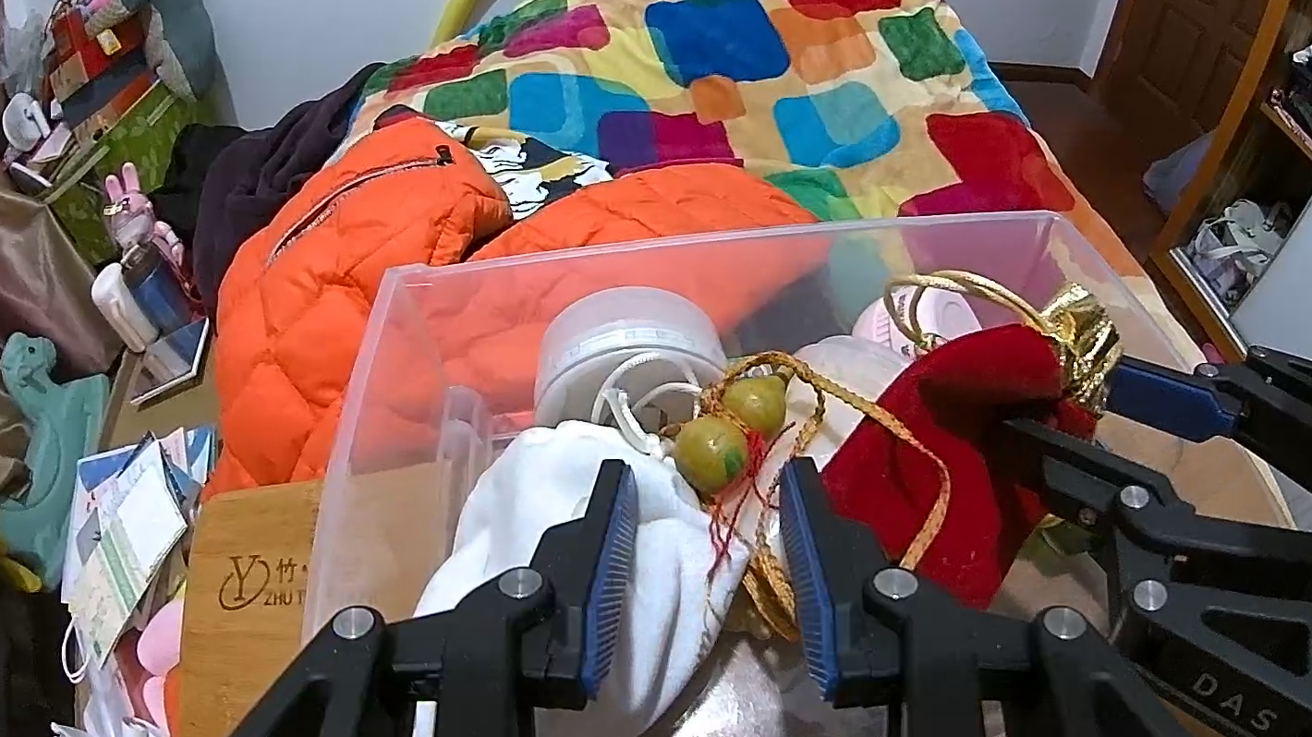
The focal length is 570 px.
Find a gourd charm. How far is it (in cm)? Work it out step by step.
Pixel: (730, 438)
Edge pixels: (684, 477), (786, 382)
Apparent size = sqrt((786 - 684)^2 + (477 - 382)^2) = 139 px
True size ≈ 3.5 cm
Distance = focal length * true size / apparent size = 570 * 3.5 / 139 = 14.4 cm
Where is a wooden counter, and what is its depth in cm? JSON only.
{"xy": [249, 566], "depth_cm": 15.9}
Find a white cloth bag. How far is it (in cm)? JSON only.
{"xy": [516, 492], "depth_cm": 12.4}
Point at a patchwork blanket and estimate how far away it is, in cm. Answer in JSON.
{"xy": [758, 58], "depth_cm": 61.5}
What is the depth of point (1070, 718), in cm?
4.7
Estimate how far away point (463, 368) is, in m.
0.193
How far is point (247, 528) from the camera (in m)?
0.171
